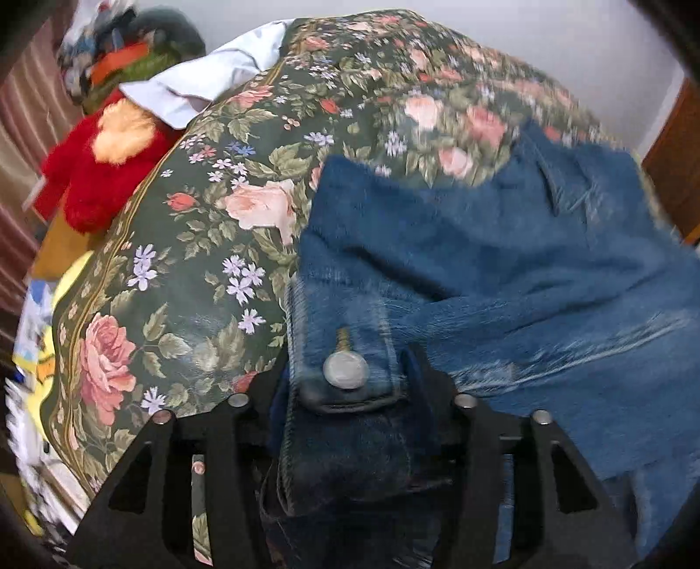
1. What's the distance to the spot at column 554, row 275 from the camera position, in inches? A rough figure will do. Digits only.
6
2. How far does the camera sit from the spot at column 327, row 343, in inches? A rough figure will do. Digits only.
4
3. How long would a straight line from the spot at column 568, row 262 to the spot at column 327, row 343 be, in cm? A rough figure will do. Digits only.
18
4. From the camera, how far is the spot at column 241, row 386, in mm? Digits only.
114
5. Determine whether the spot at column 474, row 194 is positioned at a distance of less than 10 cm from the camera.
no
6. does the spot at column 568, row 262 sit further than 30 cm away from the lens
no
